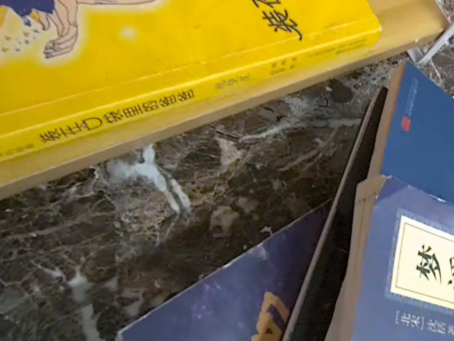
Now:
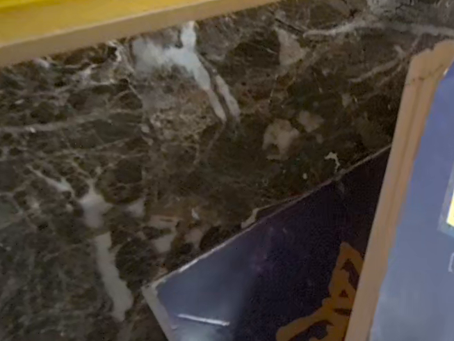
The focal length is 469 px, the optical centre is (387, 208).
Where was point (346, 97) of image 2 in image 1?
[276, 183]
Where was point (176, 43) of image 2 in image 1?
[140, 160]
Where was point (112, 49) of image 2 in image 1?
[92, 170]
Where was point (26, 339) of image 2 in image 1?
out of view
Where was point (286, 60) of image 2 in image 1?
[226, 161]
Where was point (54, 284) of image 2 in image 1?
out of view
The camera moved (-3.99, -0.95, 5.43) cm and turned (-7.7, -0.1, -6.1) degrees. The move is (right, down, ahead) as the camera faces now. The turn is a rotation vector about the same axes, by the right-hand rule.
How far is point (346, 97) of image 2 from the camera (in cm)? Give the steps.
Match in image 1: (276, 183)
Lens distortion: small, but non-square pixels can throw off triangulation
Estimated depth ≈ 20.3 cm
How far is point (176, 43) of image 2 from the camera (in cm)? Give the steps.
Match in image 1: (140, 160)
Lens distortion: small, but non-square pixels can throw off triangulation
Estimated depth ≈ 17.0 cm
